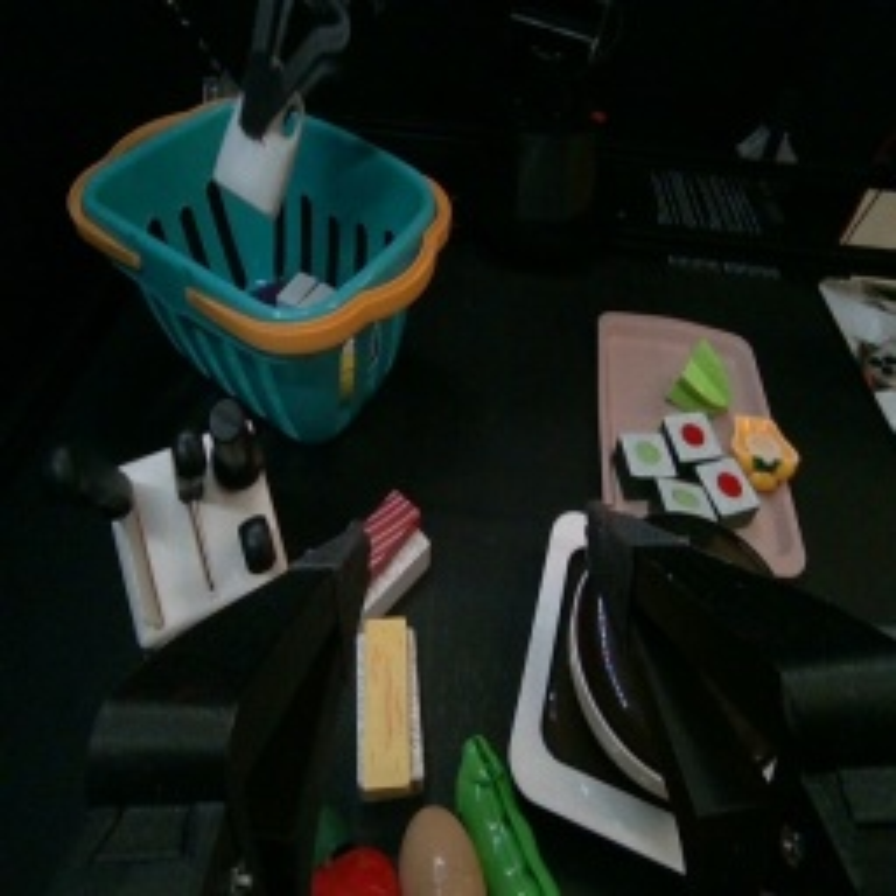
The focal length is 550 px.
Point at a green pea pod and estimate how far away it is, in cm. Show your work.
Pixel: (502, 834)
Opposite edges: (471, 835), (519, 814)
Apparent size = √((519 - 471)² + (835 - 814)²) = 52 px
Physical size ≈ 2.4 cm
Depth = focal length · physical size / apparent size = 550 · 2.4 / 52 = 25.4 cm
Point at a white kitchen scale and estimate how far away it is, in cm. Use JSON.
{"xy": [530, 743], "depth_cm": 28.2}
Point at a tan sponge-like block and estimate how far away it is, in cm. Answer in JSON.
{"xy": [386, 701], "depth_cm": 29.5}
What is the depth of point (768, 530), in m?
0.387
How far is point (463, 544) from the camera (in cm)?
36.8
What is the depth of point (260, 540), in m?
0.217
